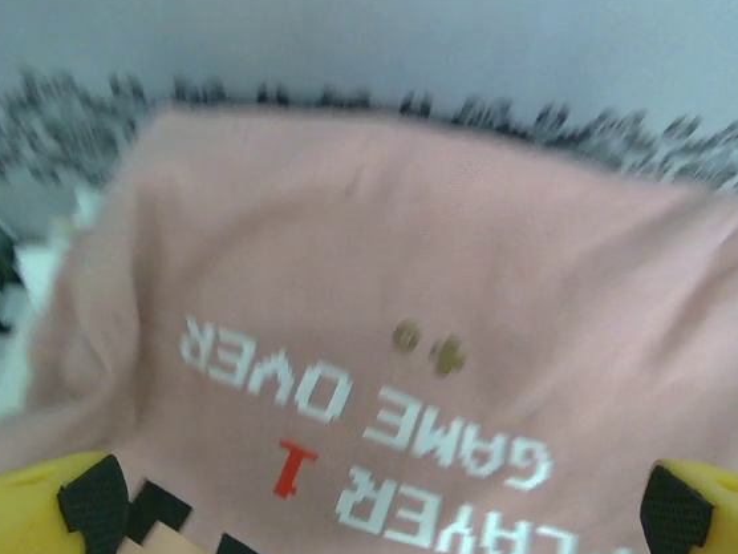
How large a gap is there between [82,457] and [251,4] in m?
0.157

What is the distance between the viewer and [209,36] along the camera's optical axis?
0.195m

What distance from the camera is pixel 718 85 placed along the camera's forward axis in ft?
0.685

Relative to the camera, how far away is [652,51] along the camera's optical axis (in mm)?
196

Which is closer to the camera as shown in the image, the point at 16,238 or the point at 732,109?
the point at 732,109

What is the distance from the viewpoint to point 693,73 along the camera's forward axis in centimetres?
20.4

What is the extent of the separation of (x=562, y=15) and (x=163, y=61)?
0.149 metres

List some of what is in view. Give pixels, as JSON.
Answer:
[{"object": "pink t-shirt", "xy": [401, 303]}]

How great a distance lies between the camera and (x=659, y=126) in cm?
22.9

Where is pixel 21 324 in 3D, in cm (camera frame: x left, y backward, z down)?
(18.8, -28.2, 2.6)

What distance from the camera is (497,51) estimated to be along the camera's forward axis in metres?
0.197

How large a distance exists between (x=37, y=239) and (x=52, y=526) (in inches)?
10.89

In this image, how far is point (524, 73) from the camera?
8.13 inches

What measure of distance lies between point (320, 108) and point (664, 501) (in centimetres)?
19.0

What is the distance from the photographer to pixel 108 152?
249 millimetres

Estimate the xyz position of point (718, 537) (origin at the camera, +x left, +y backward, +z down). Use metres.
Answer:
(-0.051, -0.073, 0.038)

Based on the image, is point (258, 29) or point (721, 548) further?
point (258, 29)

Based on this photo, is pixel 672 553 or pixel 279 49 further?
pixel 279 49
